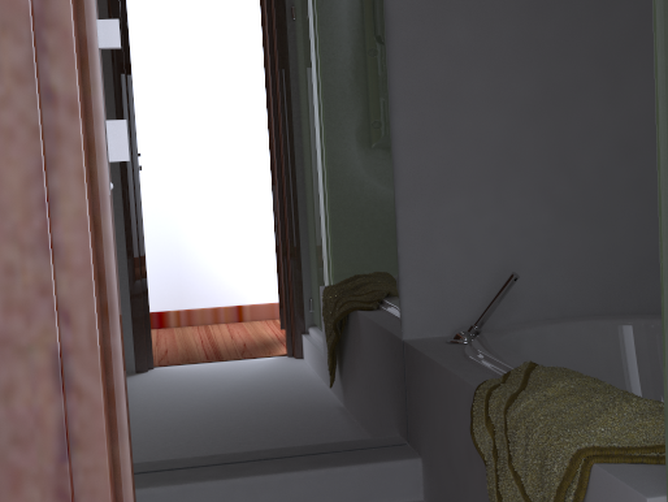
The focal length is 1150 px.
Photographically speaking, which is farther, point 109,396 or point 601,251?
point 601,251

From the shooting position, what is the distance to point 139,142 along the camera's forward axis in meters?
3.34

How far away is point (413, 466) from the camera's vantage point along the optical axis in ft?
11.0

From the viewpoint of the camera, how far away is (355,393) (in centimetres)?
348

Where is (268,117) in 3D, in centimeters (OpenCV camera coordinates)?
(-19, -39, 339)

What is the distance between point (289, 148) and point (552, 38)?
0.89 metres

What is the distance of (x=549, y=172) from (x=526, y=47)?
15.3 inches

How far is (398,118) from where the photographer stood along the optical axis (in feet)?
11.4

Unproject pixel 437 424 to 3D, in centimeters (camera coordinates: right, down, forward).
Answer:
(28, 48, 314)

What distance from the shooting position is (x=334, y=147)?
3.42 m

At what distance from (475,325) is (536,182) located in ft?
1.69

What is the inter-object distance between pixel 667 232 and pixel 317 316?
1.82m

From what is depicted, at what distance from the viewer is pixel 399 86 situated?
136 inches

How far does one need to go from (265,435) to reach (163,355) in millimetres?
386

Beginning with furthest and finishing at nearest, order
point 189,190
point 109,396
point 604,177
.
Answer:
point 604,177 → point 189,190 → point 109,396

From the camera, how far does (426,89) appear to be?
11.4 ft

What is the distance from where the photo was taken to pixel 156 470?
3404 mm

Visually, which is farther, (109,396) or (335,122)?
(335,122)

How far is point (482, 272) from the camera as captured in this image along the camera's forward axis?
3544mm

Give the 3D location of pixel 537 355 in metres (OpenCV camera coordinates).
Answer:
(0.60, 0.31, 3.38)

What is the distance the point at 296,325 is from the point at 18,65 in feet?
9.10

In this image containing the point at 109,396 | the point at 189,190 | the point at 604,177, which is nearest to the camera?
the point at 109,396
